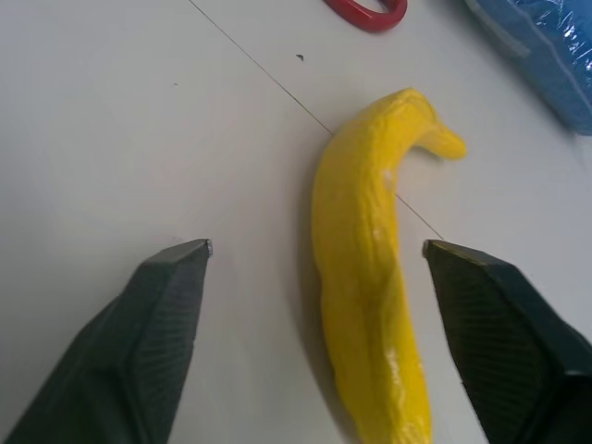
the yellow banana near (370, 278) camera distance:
105 mm
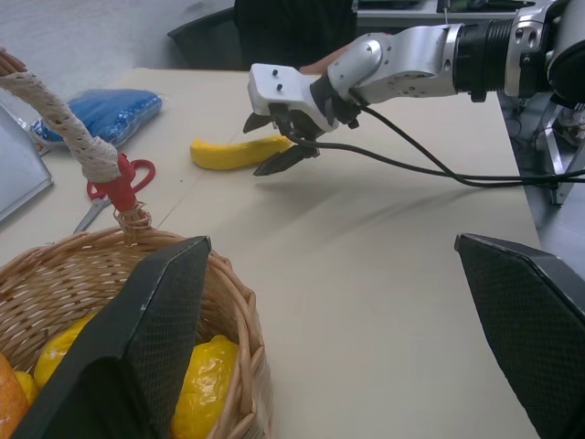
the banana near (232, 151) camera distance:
479 mm
